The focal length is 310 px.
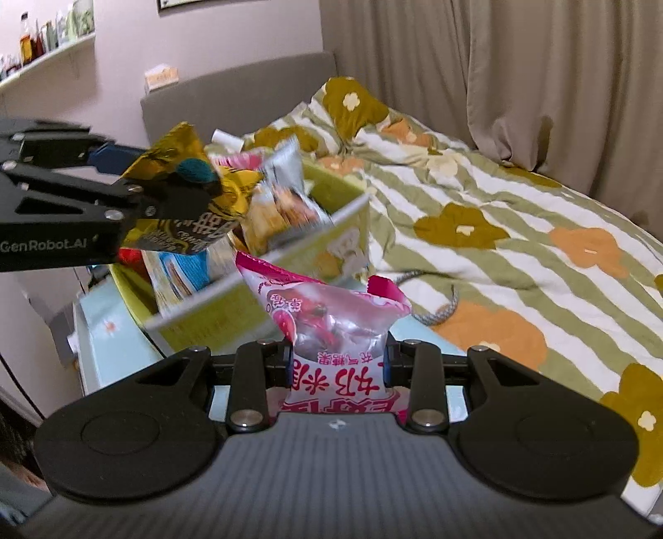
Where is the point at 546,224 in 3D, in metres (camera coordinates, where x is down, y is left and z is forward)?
(-0.096, -0.620, 0.754)

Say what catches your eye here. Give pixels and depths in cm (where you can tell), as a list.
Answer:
- yellow-green box [257, 299]
- pink candy bag [338, 327]: 10.6 cm
- floral quilt [497, 231]: 74.6 cm

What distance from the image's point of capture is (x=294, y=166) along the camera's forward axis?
0.997ft

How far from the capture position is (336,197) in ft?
1.374

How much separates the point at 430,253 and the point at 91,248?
695 mm

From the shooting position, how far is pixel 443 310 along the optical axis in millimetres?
593

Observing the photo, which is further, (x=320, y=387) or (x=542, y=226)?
(x=542, y=226)

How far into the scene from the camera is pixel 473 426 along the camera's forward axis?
5.1cm

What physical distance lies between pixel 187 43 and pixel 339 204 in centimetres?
124.6

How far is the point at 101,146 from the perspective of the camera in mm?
151

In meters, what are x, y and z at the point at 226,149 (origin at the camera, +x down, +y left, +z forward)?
(-0.408, 0.416, 1.071)

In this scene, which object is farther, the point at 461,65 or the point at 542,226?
the point at 461,65

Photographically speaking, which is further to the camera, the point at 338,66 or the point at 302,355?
the point at 338,66

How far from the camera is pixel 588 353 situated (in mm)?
450

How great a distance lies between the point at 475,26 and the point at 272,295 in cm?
126.5

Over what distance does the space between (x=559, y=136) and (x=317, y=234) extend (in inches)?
43.11

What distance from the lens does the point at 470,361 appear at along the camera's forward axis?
0.085m

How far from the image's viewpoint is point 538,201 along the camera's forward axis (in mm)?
819
